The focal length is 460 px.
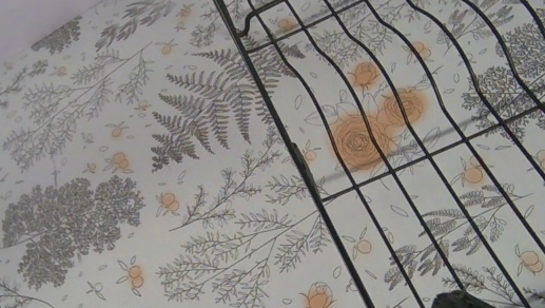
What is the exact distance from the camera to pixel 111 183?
1.196ft

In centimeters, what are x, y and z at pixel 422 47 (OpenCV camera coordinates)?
(11.4, -8.2, 37.2)

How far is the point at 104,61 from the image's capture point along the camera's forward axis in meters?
0.409

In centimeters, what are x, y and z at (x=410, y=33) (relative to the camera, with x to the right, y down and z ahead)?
(10.7, -9.5, 37.8)

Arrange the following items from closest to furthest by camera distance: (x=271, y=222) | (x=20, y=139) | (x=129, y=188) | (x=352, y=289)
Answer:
(x=352, y=289)
(x=271, y=222)
(x=129, y=188)
(x=20, y=139)

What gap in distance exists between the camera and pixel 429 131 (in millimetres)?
348

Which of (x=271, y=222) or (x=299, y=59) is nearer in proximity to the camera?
(x=271, y=222)

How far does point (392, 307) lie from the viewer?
309 mm

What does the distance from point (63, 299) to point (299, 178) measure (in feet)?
0.671

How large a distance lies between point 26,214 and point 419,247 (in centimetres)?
30.9

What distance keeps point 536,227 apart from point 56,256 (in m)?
0.344

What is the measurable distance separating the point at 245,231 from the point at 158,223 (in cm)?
6.9

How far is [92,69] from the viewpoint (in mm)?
408

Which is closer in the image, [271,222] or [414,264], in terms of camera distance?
[414,264]

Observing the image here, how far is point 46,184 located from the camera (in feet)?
1.221

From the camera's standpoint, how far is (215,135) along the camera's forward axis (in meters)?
0.368

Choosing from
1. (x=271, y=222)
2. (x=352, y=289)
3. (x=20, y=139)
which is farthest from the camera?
(x=20, y=139)

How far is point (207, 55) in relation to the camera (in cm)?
39.6

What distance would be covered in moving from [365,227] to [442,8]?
0.187 meters

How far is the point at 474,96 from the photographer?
353 mm

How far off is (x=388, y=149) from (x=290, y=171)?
7.2 cm

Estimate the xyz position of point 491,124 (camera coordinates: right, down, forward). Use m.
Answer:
(0.152, -0.020, 0.345)
